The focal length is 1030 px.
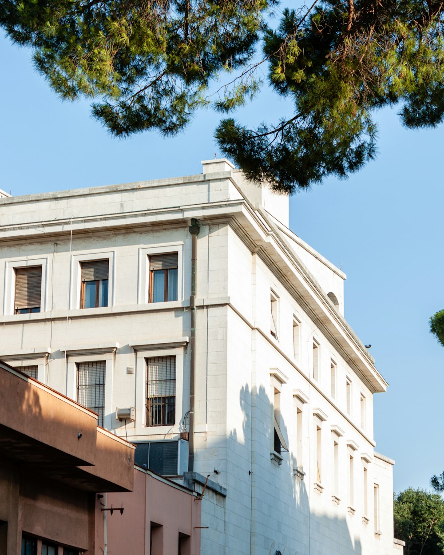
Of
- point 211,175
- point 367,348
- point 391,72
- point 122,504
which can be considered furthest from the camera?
point 367,348

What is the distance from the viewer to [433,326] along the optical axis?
101ft

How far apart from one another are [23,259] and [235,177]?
25.9 feet

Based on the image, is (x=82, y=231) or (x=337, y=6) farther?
(x=82, y=231)

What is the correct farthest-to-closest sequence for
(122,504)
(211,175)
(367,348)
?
(367,348), (211,175), (122,504)

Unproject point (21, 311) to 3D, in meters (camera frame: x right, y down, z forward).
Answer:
(-5.87, 1.00, 30.25)

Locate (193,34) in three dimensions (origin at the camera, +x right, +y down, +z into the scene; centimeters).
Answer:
(-47, -402, 1706)

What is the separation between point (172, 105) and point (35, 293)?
14318 mm

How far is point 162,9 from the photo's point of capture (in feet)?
55.0

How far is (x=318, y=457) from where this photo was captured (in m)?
36.0

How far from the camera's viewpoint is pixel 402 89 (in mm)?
15953

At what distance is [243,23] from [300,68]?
136 centimetres

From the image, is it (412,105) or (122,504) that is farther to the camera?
(122,504)

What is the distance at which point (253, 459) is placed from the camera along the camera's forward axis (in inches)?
1141

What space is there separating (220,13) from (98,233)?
46.0 ft

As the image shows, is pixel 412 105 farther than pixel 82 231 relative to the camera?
No

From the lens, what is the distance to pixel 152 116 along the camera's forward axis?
56.5ft

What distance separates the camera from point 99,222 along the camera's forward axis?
29.8m

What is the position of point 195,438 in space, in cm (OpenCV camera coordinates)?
(-70, 428, 2734)

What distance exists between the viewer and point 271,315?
32.4m

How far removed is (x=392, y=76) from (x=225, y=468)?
45.2ft

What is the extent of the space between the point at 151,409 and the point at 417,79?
47.9 feet

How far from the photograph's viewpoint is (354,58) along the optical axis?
16.2 m
